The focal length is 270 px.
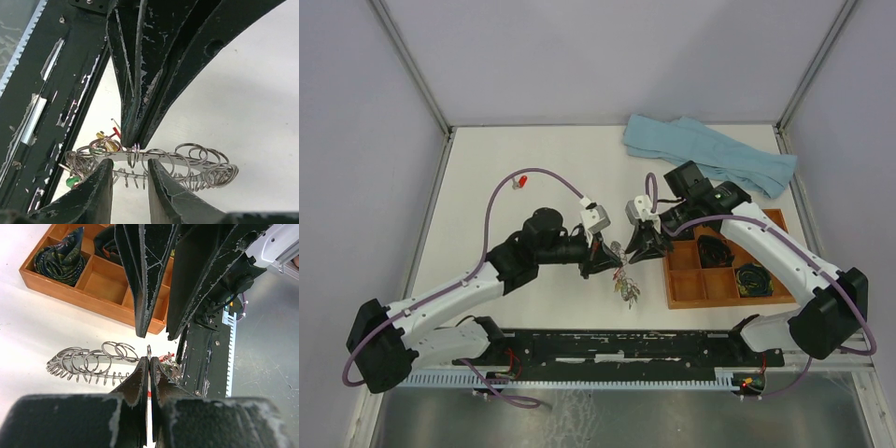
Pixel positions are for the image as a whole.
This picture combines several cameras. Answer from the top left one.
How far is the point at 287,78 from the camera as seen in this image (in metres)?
0.401

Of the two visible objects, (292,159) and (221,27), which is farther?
(292,159)

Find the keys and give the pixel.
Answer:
[103, 136]

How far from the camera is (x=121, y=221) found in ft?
1.089

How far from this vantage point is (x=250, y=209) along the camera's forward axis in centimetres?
34.1

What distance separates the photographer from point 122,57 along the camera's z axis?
15.3cm

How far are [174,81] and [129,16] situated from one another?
0.131 feet

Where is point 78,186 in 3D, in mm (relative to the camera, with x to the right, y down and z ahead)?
(-27, 28, 98)

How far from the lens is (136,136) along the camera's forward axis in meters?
0.157

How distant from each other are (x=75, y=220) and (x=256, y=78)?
0.386 metres

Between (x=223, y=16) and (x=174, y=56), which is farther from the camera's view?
(x=174, y=56)

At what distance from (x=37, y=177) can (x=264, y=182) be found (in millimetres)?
299

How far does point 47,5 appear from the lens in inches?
16.98

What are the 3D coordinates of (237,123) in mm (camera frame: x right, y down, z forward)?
(120, 16, 378)

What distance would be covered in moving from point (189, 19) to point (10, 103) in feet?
1.113

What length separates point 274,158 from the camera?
1.189 feet

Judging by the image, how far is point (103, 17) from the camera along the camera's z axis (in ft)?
1.399

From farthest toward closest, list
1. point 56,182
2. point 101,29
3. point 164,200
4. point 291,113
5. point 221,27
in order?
point 101,29, point 291,113, point 56,182, point 221,27, point 164,200
